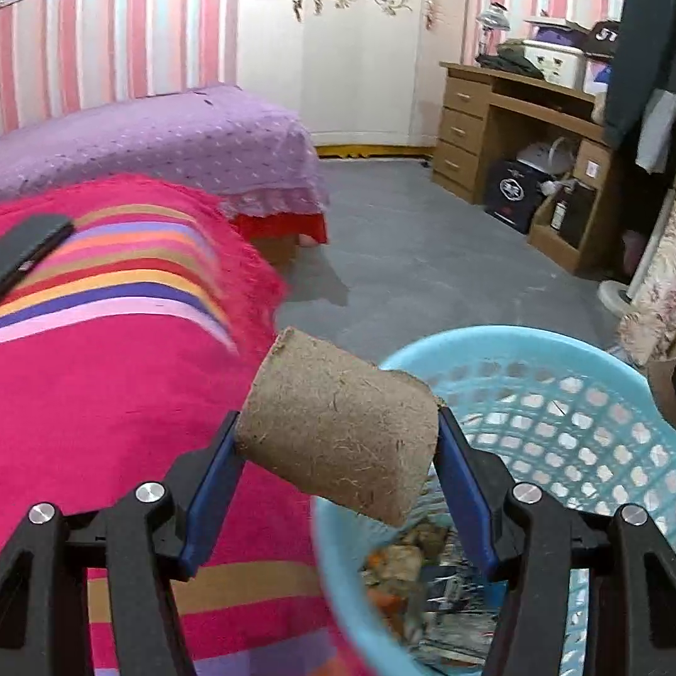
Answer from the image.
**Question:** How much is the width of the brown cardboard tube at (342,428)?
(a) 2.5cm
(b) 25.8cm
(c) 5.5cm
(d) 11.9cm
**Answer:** c

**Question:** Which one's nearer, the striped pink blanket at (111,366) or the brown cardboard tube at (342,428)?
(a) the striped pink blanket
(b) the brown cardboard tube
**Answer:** b

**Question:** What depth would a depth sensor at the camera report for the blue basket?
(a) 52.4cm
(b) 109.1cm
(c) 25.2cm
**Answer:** c

